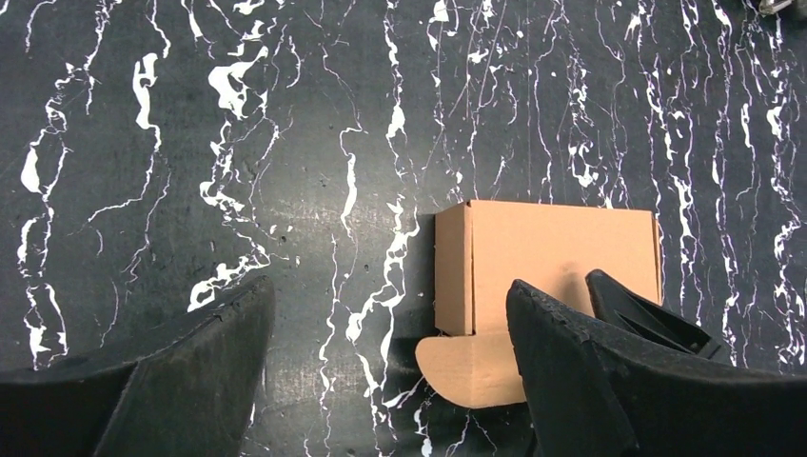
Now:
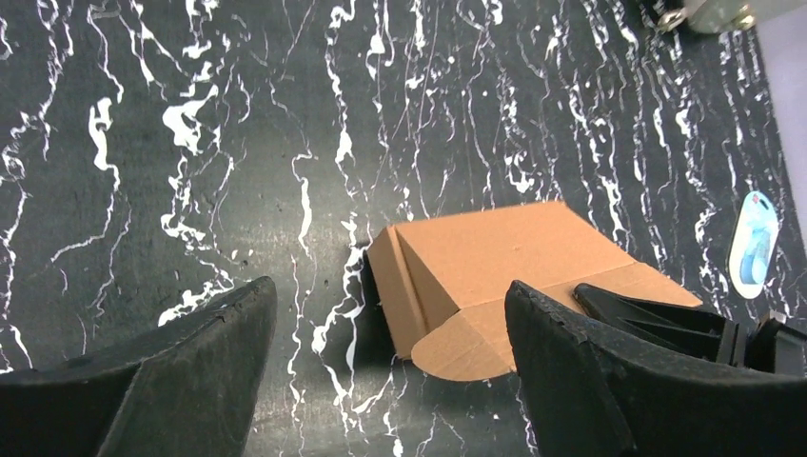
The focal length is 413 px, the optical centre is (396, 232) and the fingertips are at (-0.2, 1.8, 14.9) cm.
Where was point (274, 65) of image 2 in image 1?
[329, 27]
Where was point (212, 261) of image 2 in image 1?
[249, 234]
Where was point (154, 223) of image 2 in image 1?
[193, 189]
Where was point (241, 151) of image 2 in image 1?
[287, 119]
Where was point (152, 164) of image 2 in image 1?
[195, 126]
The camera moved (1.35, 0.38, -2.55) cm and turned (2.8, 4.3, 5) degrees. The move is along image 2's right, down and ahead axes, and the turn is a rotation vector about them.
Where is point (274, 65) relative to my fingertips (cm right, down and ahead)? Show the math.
Same point in image 1: (329, 27)
Lens distortion: small
With the camera's turn undone = (329, 27) rotated by (-2.8, -4.3, -5) degrees = (282, 56)
Disparity in y = 56 - 65 = -9 px, too small to triangulate
Depth ≈ 34.4 cm
Right of the camera = (x - centre x) × depth / focal length = (274 - 396) × 34.4 / 413 = -10.2 cm
Down from the camera = (y - centre y) × depth / focal length = (65 - 232) × 34.4 / 413 = -13.9 cm
Offset = (right, down, depth) - fingertips = (-10.2, -13.9, 34.4) - (-0.2, 1.8, 14.9) = (-10.0, -15.7, 19.5) cm
Is that point where the fingertips would close? no
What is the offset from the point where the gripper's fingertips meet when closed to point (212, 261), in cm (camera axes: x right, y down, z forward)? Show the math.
Same point in image 1: (249, 234)
Lens distortion: small
With the camera's turn undone = (249, 234) rotated by (-2.8, -4.3, -5) degrees = (214, 269)
Disparity in y = 269 - 261 = 8 px, too small to triangulate
Depth ≈ 30.2 cm
Right of the camera = (x - centre x) × depth / focal length = (212 - 396) × 30.2 / 413 = -13.5 cm
Down from the camera = (y - centre y) × depth / focal length = (261 - 232) × 30.2 / 413 = 2.1 cm
Offset = (right, down, depth) - fingertips = (-13.5, 2.1, 30.2) - (-0.2, 1.8, 14.9) = (-13.3, 0.3, 15.3) cm
Is that point where the fingertips would close? no
